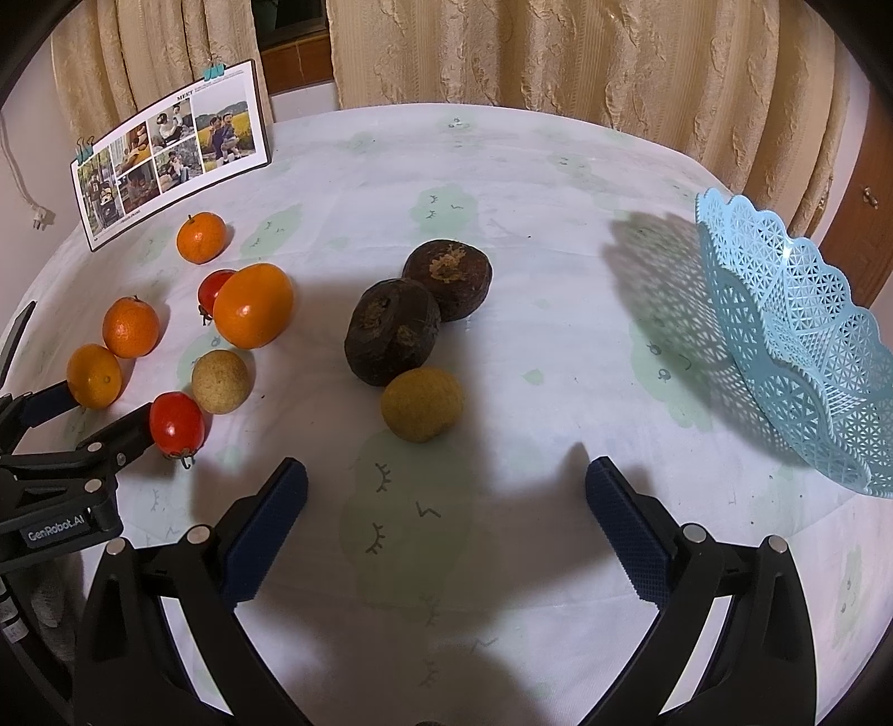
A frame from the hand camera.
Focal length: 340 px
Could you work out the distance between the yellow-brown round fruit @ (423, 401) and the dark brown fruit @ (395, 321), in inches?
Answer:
1.2 inches
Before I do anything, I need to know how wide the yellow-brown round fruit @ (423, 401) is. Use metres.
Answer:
0.027 metres
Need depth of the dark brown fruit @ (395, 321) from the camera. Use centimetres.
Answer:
11.8 centimetres
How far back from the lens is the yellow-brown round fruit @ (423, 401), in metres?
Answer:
0.109 metres
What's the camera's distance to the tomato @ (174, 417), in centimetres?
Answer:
10.3 centimetres
